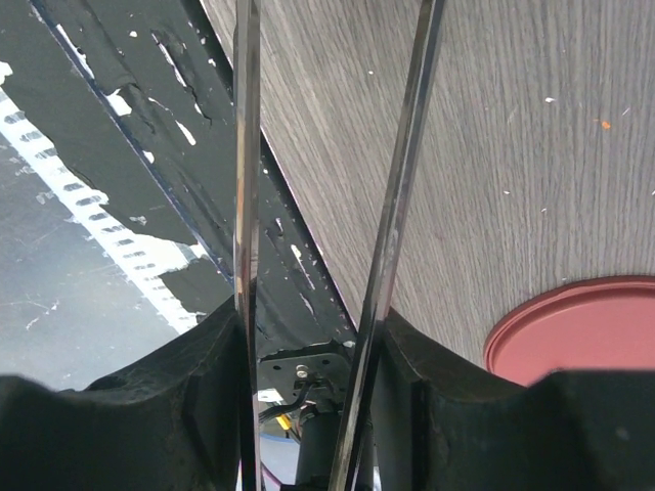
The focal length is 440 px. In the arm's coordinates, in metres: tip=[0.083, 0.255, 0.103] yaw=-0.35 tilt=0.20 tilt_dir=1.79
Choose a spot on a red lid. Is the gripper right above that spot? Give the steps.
Red lid: pixel (640, 322)
Where the gripper would land: (331, 162)
Offset right in the picture ≈ 0.188 m
Offset up in the picture ≈ -0.092 m
Picture right, in the arm's axes = (cos(yaw), sin(yaw)) = (cos(-0.35), sin(-0.35)) = (0.939, -0.343)
Picture up, in the arm's axes = (-sin(yaw), cos(yaw)) = (0.343, 0.939)
Move = offset right × picture right + offset up × picture up = 0.188 × (0.939, -0.343) + (-0.092) × (0.343, 0.939) = (0.145, -0.151) m
New position = tip + move = (0.083, 0.255) + (0.145, -0.151) = (0.228, 0.104) m
Length of the move = √(0.145² + (-0.151)²) = 0.209 m
Lined up (within 0.02 m)? 0.209 ≥ 0.02, so no
